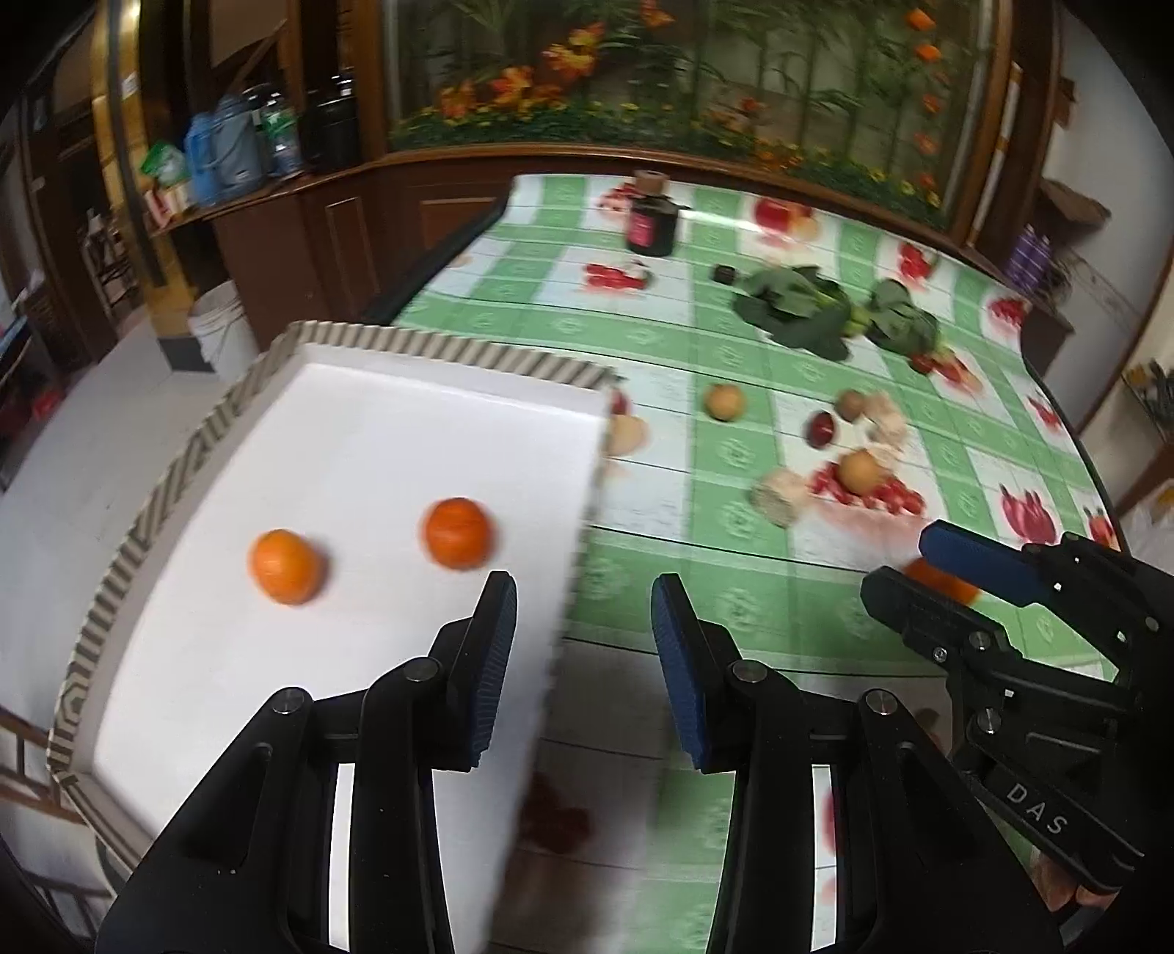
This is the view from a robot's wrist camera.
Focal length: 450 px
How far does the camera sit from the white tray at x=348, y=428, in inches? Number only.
9.7
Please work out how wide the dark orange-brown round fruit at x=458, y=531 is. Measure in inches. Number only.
1.2
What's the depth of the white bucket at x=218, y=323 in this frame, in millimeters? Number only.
1218
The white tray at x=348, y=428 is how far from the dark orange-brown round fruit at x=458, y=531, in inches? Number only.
4.7
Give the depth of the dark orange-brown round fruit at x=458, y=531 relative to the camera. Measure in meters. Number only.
0.187
